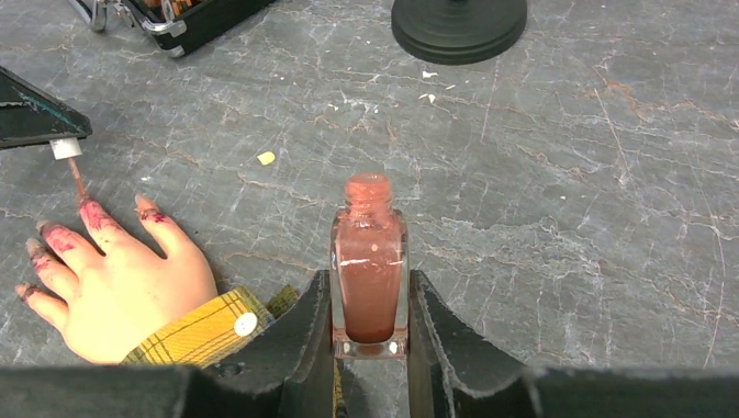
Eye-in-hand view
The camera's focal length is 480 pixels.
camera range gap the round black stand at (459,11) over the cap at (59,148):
52 mm
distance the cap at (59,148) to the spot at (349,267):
296 mm
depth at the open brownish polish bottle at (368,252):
117 mm
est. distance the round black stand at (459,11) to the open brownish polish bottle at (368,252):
316 mm
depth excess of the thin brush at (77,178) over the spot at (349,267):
238 mm
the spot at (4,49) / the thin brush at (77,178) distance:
228 mm
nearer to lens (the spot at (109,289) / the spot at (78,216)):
the spot at (109,289)
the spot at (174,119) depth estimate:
388 mm
